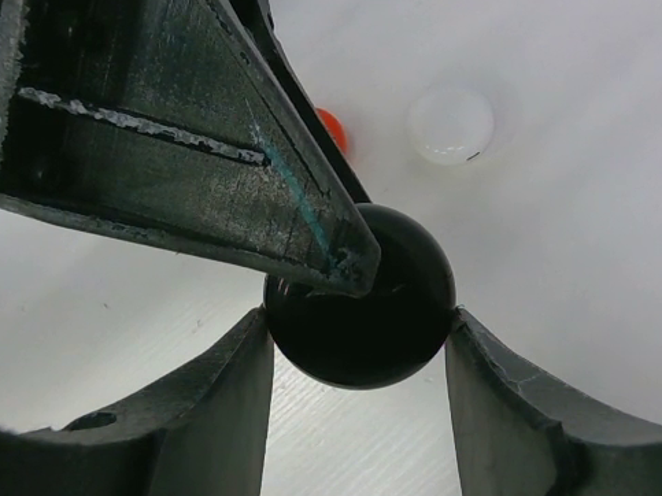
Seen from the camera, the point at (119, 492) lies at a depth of 2.1 inches.
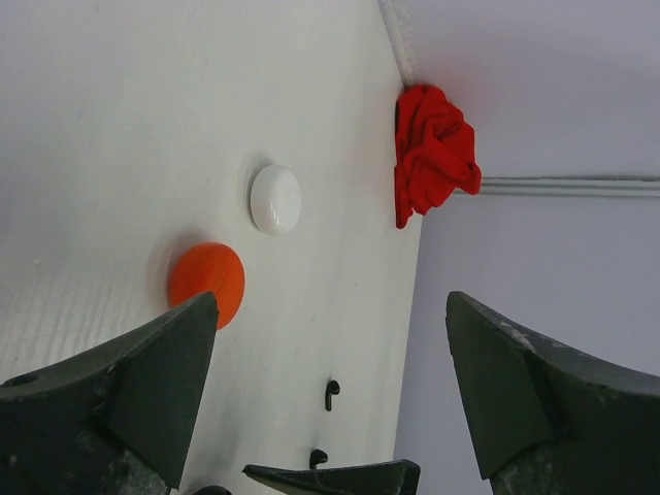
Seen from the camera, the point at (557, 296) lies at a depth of 32.0 inches.
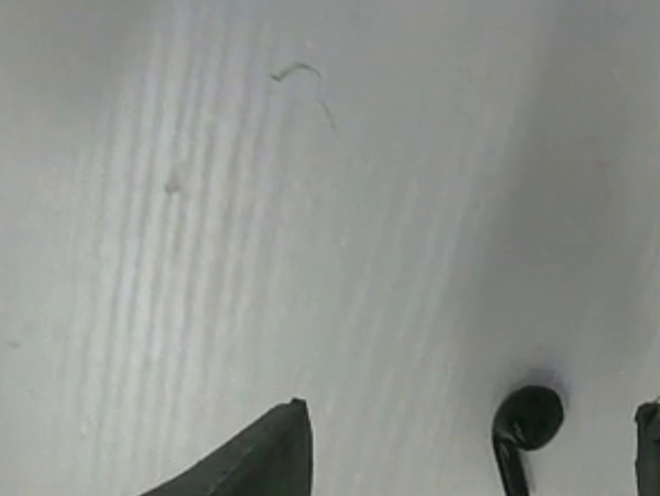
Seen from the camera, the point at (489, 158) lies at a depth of 8.0 inches.
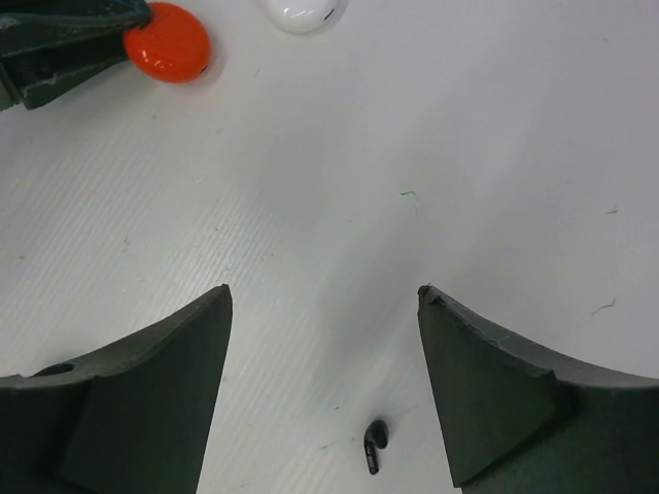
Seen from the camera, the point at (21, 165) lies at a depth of 9.9 inches.
